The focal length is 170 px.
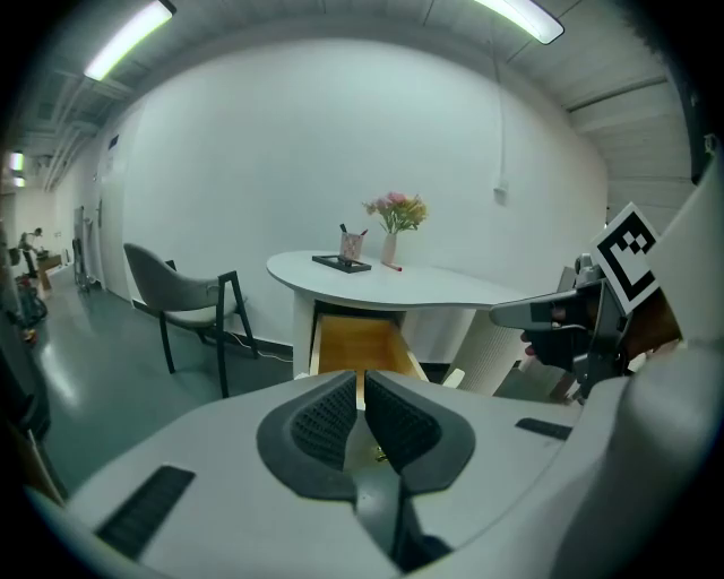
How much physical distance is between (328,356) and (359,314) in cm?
15.4

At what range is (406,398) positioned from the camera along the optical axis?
0.071 metres

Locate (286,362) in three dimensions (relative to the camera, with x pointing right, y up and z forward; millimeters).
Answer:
(-507, -536, 1086)

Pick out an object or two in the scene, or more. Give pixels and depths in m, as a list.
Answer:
- drawer (355,344): 0.527 m

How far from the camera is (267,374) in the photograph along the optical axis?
37.20 inches

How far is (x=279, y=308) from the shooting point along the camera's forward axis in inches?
40.44

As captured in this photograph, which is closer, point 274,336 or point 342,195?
point 342,195

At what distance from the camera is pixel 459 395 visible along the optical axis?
0.208 ft

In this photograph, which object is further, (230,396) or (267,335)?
(267,335)

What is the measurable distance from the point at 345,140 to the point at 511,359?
1395 millimetres

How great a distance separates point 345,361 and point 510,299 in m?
0.683

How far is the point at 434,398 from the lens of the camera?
0.217ft

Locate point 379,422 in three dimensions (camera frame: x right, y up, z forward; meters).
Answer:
(0.012, -0.083, 0.087)

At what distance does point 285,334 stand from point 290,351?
13.9 centimetres

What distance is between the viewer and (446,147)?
0.767 m

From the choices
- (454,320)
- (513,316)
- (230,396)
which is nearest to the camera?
(513,316)

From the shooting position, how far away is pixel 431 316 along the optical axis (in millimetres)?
1058

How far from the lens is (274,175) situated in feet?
2.627
